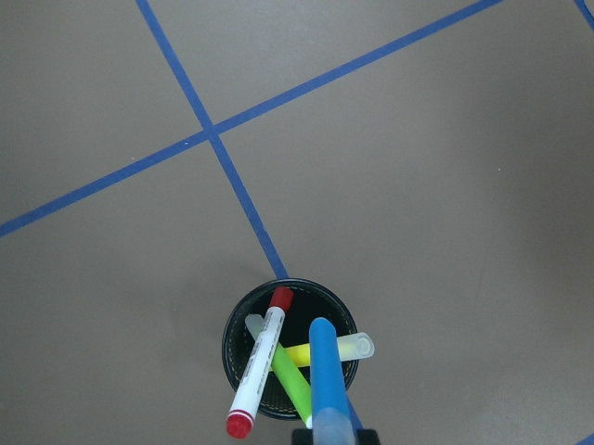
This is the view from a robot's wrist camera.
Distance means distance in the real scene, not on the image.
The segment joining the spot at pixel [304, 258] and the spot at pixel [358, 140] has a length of 122 mm.
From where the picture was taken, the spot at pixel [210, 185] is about 392 mm away.
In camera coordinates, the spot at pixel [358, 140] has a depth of 404 mm.
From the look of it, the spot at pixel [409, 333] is 380 mm from the camera.
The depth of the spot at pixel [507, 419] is 372 mm.
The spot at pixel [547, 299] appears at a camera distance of 389 mm.
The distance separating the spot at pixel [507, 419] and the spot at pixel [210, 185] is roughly 334 mm.
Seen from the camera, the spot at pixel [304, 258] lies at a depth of 386 mm.
